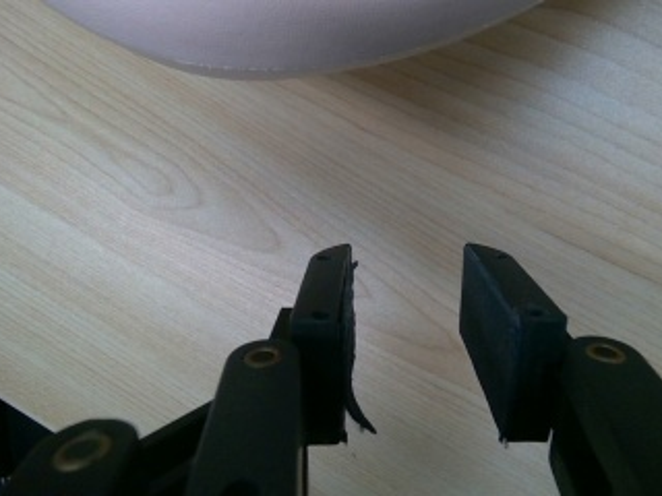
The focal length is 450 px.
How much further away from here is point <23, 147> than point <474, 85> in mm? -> 38
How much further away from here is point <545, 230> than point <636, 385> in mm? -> 101
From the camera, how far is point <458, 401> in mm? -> 169
